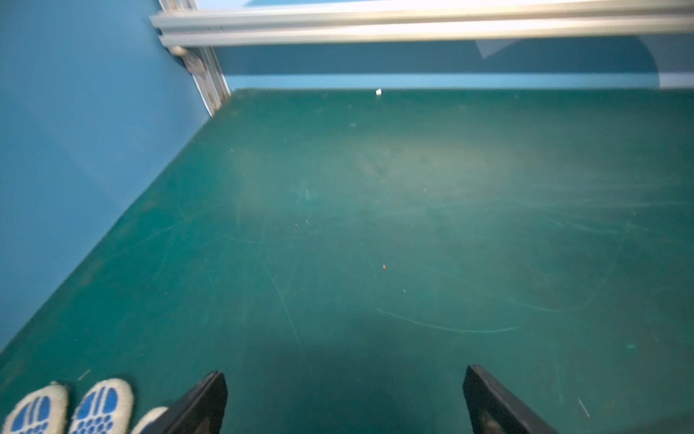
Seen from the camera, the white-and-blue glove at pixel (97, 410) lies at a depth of 13 centimetres.
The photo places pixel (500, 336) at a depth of 14 centimetres.
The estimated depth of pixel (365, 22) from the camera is 28 centimetres.
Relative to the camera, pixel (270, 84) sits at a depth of 38 centimetres.
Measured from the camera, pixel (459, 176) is 23 centimetres away.
